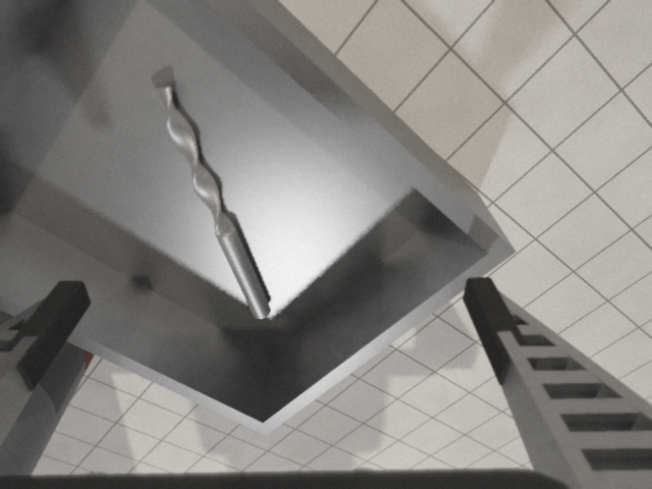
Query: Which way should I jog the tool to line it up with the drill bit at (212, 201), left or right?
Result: left
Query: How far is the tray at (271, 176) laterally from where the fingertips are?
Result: left by 0.4 cm
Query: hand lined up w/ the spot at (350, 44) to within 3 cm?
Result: nope
